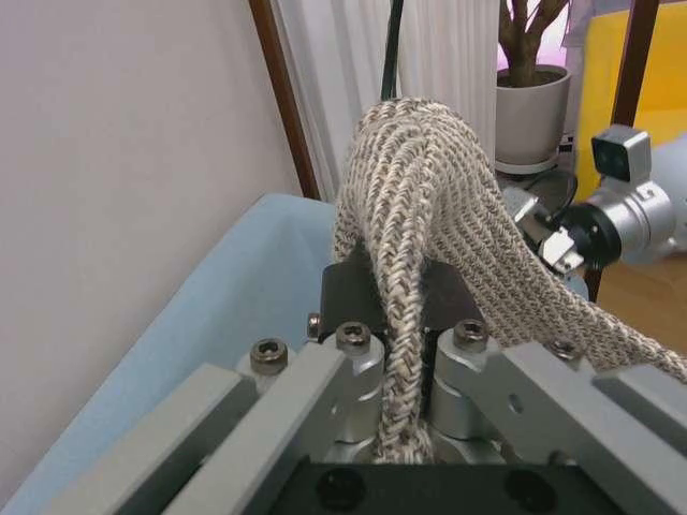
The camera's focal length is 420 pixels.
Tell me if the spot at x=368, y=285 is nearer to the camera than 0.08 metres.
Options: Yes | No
No
